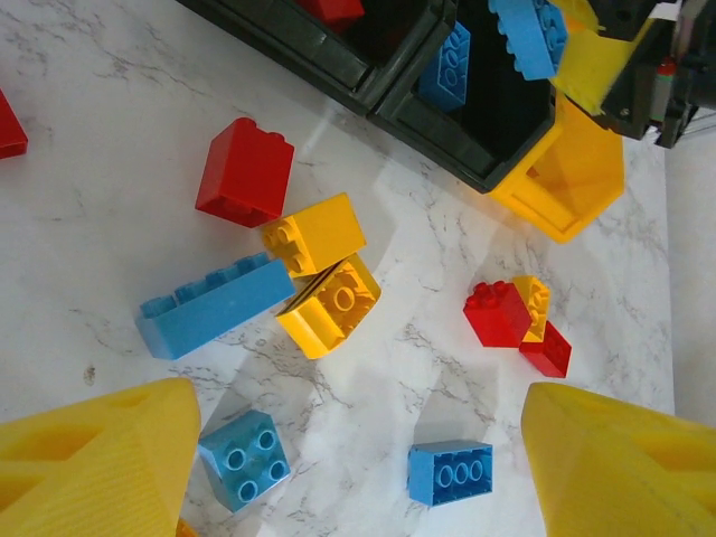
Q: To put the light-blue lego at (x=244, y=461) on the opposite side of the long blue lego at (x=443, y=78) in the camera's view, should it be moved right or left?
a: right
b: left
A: a
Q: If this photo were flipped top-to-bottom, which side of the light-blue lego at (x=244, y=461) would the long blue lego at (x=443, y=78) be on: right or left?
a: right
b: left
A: a
